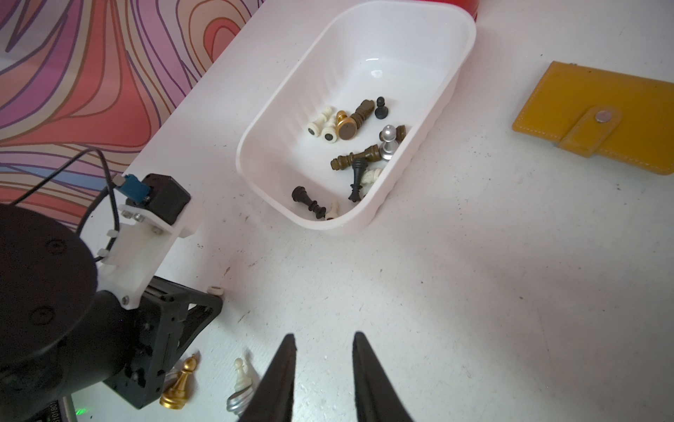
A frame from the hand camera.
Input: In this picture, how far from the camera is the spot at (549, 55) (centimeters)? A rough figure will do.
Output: approximately 25 centimetres
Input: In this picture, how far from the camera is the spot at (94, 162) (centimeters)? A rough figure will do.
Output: approximately 45 centimetres
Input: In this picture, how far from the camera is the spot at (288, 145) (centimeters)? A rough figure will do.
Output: approximately 31 centimetres
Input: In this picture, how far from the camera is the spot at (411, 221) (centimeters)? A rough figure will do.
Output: approximately 23 centimetres
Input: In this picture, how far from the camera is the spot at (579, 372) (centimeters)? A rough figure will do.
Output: approximately 16 centimetres
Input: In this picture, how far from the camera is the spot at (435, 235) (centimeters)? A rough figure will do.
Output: approximately 22 centimetres
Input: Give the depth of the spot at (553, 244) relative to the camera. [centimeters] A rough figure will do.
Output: approximately 19 centimetres
